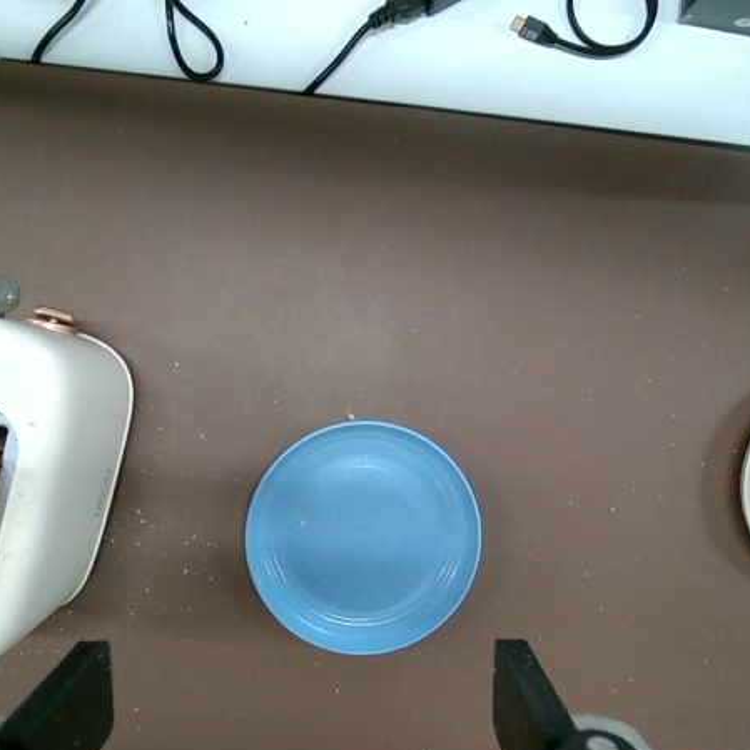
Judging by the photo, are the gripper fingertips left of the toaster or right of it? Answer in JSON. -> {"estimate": "right"}
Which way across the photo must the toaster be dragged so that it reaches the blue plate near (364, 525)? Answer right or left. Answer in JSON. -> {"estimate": "right"}
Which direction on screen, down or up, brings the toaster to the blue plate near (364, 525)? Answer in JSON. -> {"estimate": "down"}
